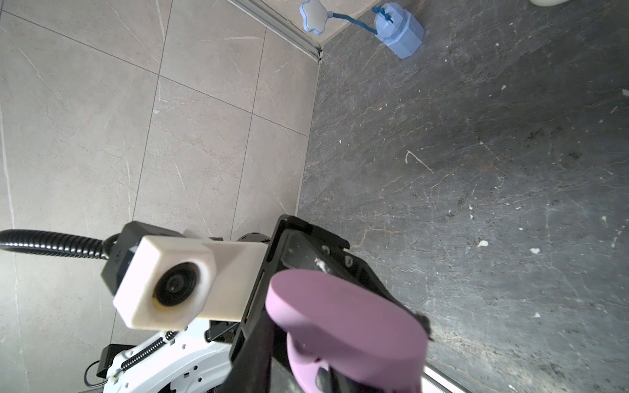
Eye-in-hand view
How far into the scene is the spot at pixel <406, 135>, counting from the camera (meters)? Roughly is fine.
0.44 m
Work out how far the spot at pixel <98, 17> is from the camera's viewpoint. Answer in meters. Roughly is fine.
0.49 m
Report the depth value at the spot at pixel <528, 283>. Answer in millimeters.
275 mm
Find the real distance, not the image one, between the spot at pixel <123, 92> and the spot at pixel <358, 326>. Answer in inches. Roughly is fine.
27 in
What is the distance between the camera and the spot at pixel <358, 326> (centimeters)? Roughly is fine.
7 cm
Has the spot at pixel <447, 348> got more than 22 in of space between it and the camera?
no
